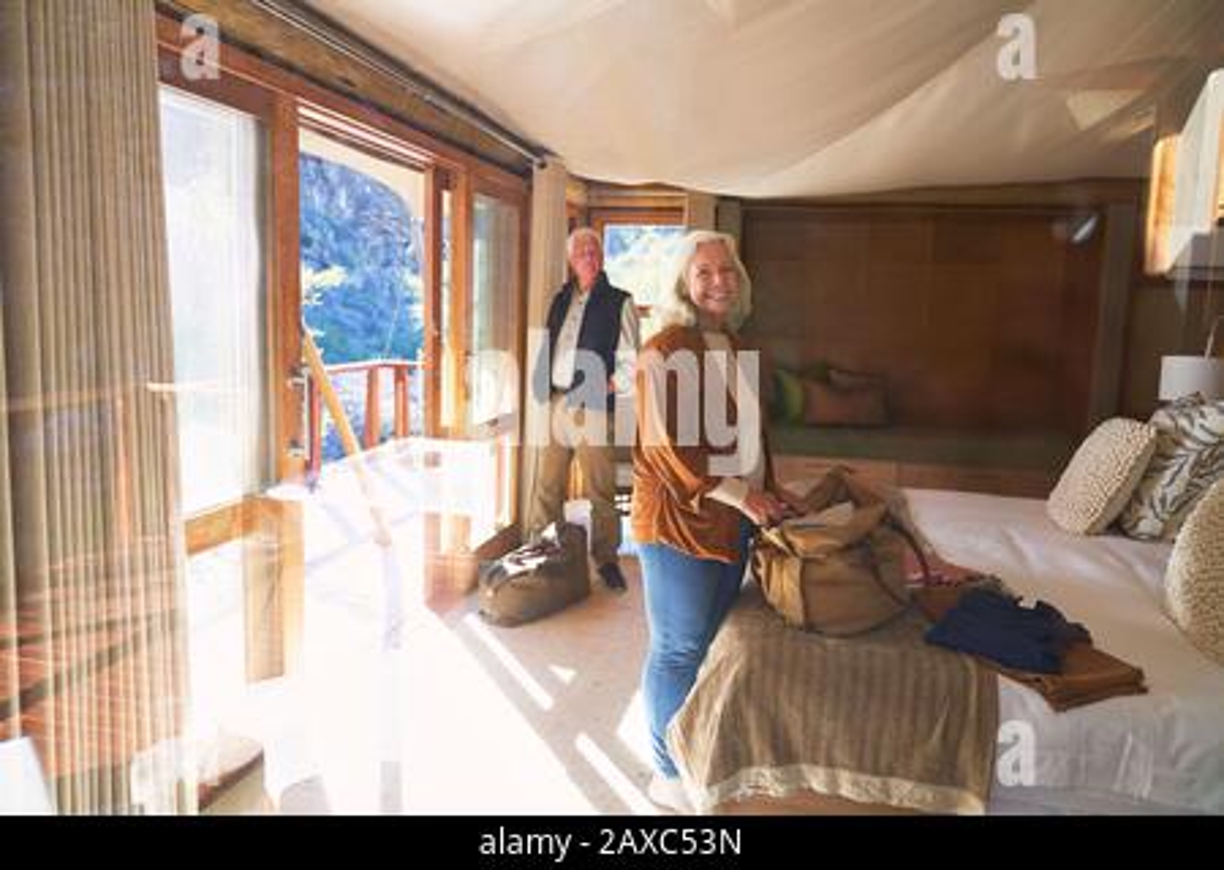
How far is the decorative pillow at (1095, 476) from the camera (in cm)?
211.9
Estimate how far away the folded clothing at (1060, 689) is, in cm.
127.0
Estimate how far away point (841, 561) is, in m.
1.437
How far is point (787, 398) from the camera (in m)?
4.051
